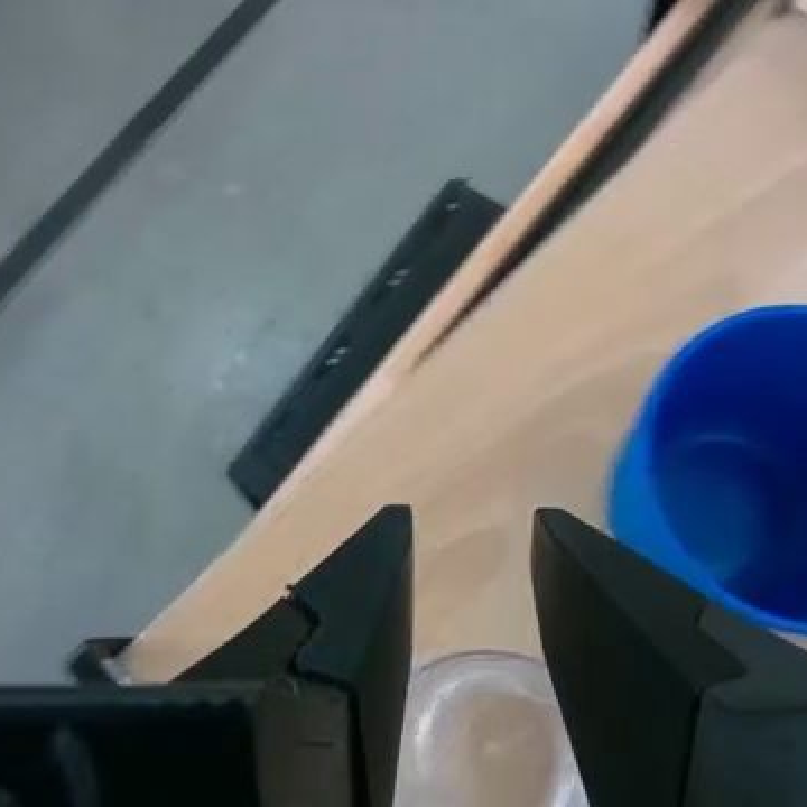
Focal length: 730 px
Laterally, the mug at pixel column 805, row 474 lies away from the gripper tips by 13 centimeters to the right.
Only counting the approach direction, the mug at pixel column 805, row 474 is forward of the fingertip plane by 13 centimeters.
